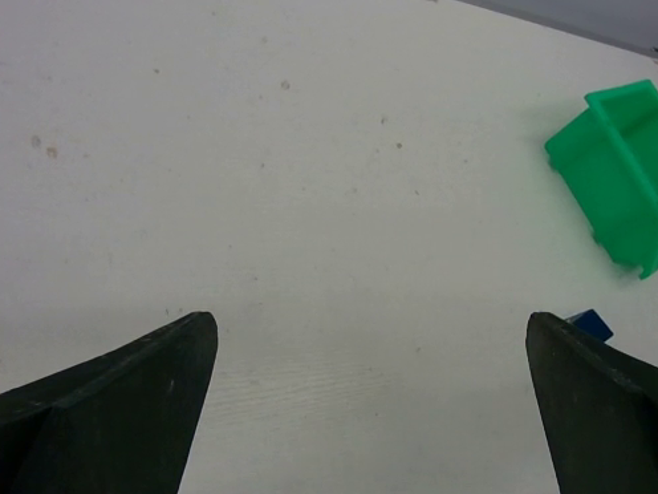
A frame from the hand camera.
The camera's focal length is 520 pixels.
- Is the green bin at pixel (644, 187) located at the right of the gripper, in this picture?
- Yes
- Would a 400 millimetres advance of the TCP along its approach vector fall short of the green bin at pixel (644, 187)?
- No
